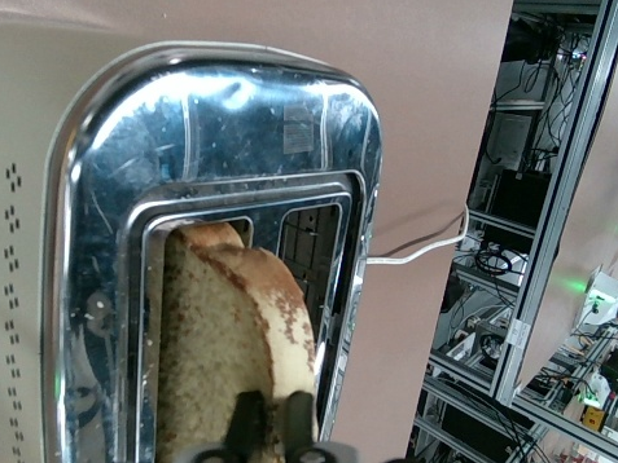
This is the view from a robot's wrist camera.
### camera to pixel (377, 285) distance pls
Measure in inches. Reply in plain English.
Measured from the camera, pixel (377, 285) is 25.3 inches away.

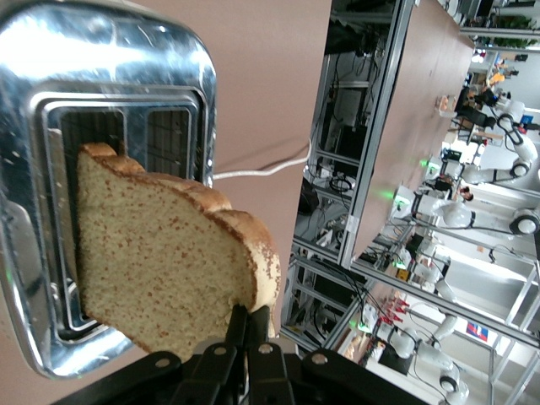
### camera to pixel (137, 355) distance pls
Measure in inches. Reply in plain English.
Measured from the camera, pixel (137, 355) is 19.9 inches away.

